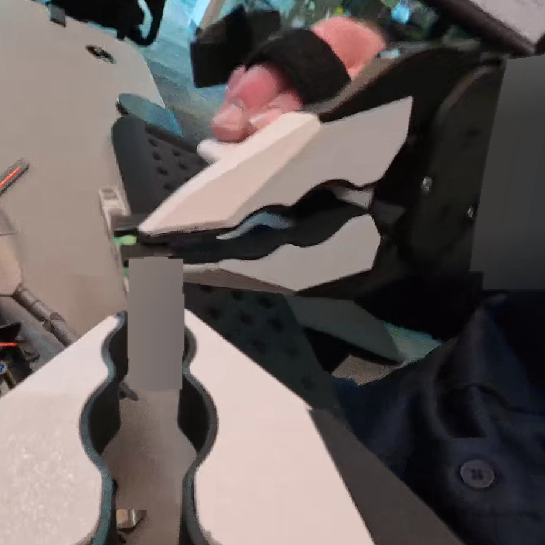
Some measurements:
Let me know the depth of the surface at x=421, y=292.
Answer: 391 mm
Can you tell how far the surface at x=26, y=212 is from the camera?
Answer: 284 mm
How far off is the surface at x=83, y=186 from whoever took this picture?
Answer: 345 mm
